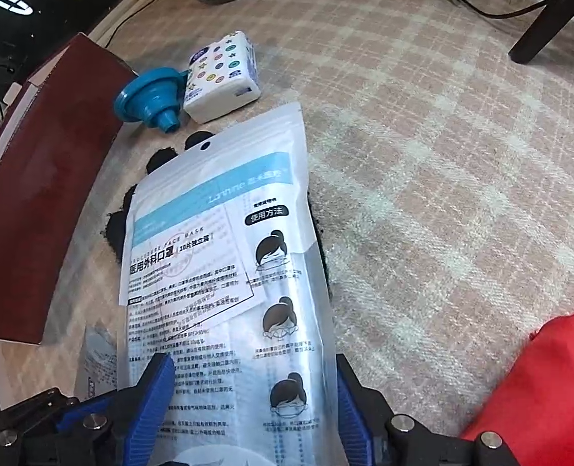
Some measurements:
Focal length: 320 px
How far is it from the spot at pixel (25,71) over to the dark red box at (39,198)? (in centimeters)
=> About 38.9cm.
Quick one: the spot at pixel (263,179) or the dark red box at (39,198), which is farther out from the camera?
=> The dark red box at (39,198).
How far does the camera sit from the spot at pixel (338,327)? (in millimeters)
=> About 143mm.
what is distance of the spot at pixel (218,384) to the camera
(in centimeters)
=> About 11.1cm.
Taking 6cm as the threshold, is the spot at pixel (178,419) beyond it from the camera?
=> Yes.
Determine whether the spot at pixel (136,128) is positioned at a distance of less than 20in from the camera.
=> Yes.
